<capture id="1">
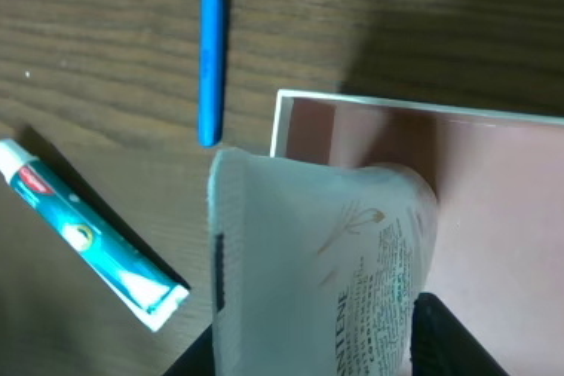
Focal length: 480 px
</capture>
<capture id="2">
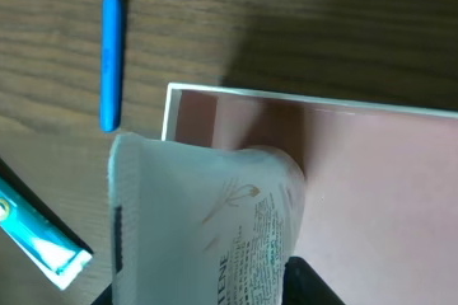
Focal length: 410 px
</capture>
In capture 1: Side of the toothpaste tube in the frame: left.
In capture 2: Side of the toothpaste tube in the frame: left.
